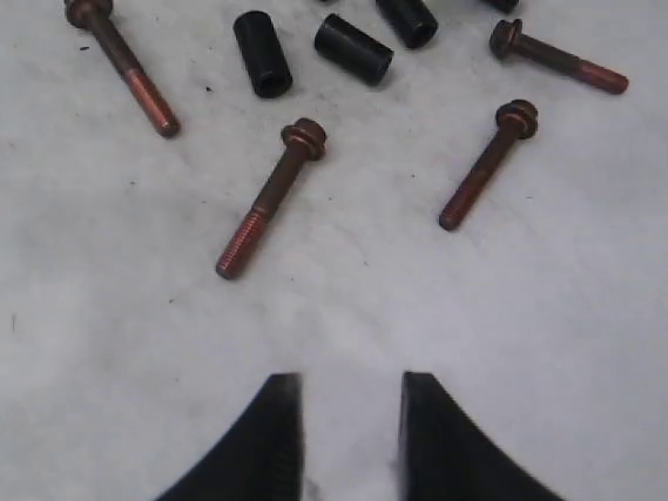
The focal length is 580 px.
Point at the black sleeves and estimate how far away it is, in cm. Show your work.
Location: (263, 53)
Opposite edges: (244, 61), (281, 48)
Apparent span = √((281 − 244)² + (61 − 48)²) = 39 px
Physical span ≈ 1.8 cm
Depth = focal length × physical span / apparent span = 580 × 1.8 / 39 = 26.8 cm
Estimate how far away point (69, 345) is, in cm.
20.1
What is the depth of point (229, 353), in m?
0.21
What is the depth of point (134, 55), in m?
0.26
